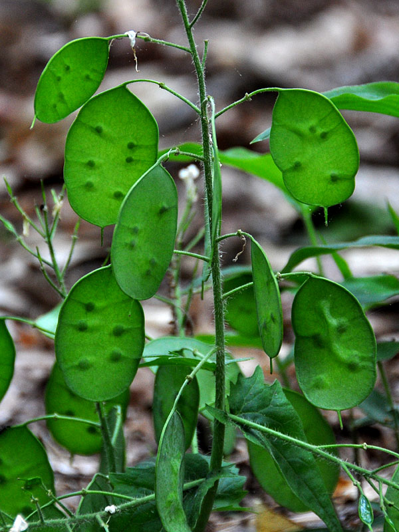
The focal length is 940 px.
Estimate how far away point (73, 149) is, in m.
0.308
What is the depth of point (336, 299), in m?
0.296
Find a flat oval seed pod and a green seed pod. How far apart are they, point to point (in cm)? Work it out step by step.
Flat oval seed pod: pixel (108, 153), depth ≈ 30.9 cm
Green seed pod: pixel (145, 235), depth ≈ 28.6 cm
Offset across the image ≈ 3.1 cm
Depth offset = 30.9 - 28.6 = 2.3 cm
Distance = √(offset across the image² + depth offset²) = √(3.1² + 2.3²) = 3.9 cm
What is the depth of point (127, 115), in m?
0.306
